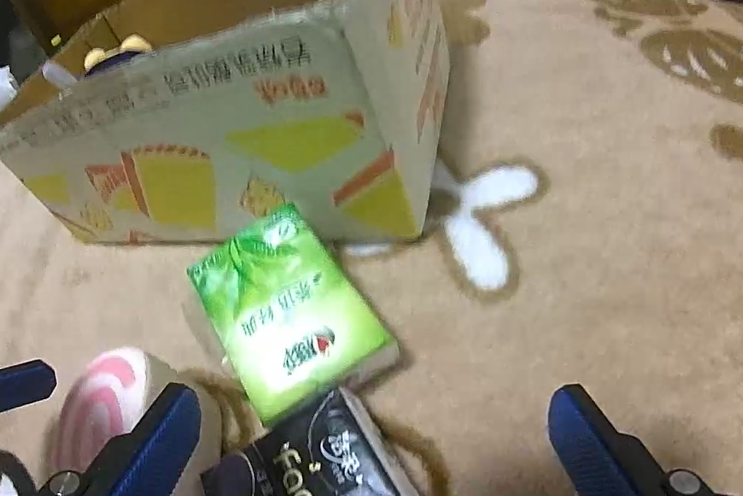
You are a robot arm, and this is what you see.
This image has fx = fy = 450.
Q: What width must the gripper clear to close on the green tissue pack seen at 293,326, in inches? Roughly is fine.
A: around 2 in
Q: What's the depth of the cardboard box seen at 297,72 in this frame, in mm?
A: around 128 mm
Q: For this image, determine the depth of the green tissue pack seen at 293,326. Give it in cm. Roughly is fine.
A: around 15 cm
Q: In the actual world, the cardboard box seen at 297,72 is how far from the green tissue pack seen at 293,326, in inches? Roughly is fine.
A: around 3 in
